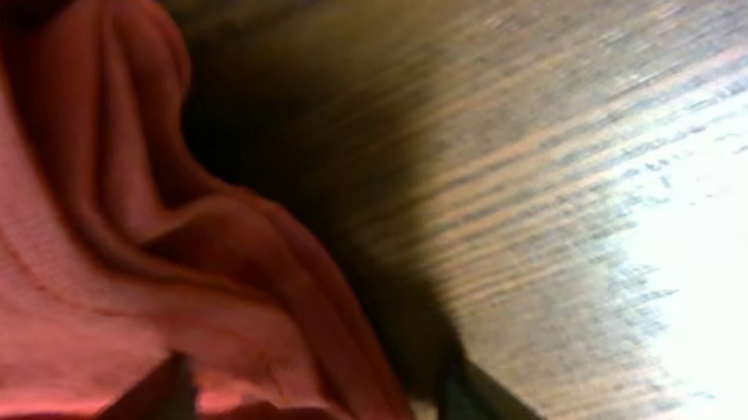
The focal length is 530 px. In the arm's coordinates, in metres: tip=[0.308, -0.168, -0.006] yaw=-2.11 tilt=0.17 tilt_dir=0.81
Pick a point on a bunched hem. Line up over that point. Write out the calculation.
Bunched hem: at (44, 225)
Spot straight below the gripper: (315, 384)
Gap right in the picture ~ -0.030 m
Gap up in the picture ~ 0.040 m
Picture right, in the arm's axes = (cos(yaw), sin(yaw)) = (cos(-2.11), sin(-2.11)) = (-0.513, -0.858)
Picture up, in the arm's axes = (-sin(yaw), cos(yaw)) = (0.858, -0.513)
Move = gap right * picture right + gap up * picture up = -0.030 * (-0.513, -0.858) + 0.040 * (0.858, -0.513) = (0.050, 0.005) m
New position = tip + move = (0.308, -0.168) + (0.050, 0.005) = (0.358, -0.163) m
Distance to move = sqrt(0.050**2 + 0.005**2) = 0.050 m
Lined up before the move (within 0.02 m)? 0.050 >= 0.02, so no
